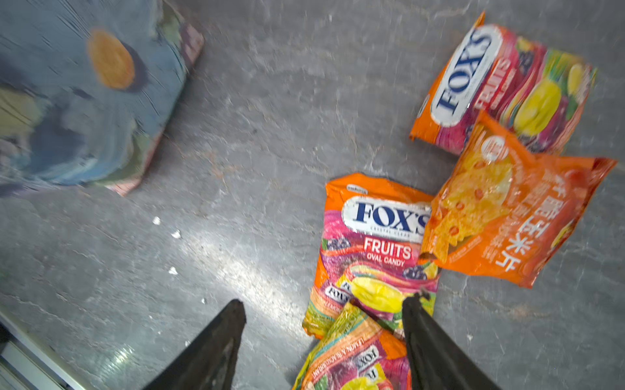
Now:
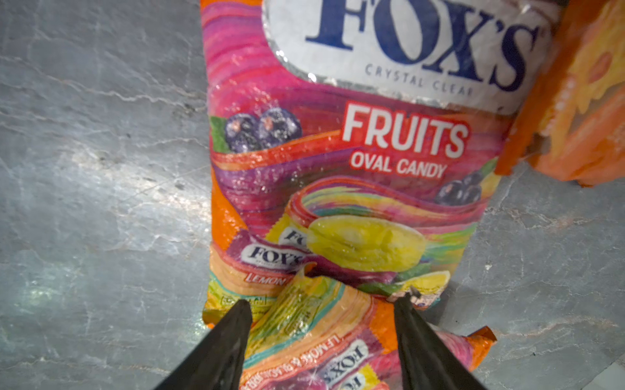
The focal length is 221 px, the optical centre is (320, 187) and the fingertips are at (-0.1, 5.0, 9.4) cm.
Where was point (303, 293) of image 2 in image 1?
[348, 311]
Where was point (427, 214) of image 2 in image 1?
[400, 282]
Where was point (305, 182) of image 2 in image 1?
[351, 262]
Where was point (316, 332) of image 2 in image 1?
[353, 334]
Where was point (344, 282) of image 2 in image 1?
[368, 316]
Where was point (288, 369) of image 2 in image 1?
[339, 356]
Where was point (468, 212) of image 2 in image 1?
[422, 284]
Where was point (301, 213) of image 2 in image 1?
[349, 274]
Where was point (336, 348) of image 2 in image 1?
[362, 346]
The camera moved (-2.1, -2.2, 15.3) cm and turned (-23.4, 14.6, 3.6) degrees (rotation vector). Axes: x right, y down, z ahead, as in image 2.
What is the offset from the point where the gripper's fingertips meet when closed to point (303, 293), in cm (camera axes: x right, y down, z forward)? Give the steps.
In image 1: (348, 311)
Lens distortion: small, but non-square pixels can throw off triangulation
Depth ≈ 9.5 cm
Right of the camera ≈ -0.7 cm
Down from the camera ≈ 4.3 cm
Offset = (right, down, depth) - fingertips = (-0.7, 4.3, 9.5) - (-0.1, 5.0, 9.4) = (-0.6, -0.7, 0.1) cm
Is that point where the fingertips would close? yes
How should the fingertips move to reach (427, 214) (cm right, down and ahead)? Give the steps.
In image 1: (400, 282)
Lens distortion: small
Without the rotation = (400, 282) rotated by (23.4, -14.6, -3.6) degrees = (339, 181)
Disparity in x = 339 - 427 = -88 px
Pixels from centre = 339 - 320 = 19 px
Depth = (focal length · move right - pixels from centre · move ahead) / disparity = (221 · (-2.1) - 19 · 15.3) / (-88) = (-464.1 - 290.7) / (-88) = -754.8 / (-88) = 8.6 cm
Right of the camera = (x - centre x) · depth / focal length = (427 - 320) · 8.6 / 221 = 4.2 cm
Down from the camera = (y - centre y) · depth / focal length = (214 - 187) · 8.6 / 221 = 1.1 cm
Offset = (right, down, depth) - fingertips = (4.2, 1.1, 8.6) - (-0.1, 5.0, 9.4) = (4.3, -3.9, -0.8) cm
Is that point where the fingertips would close? no
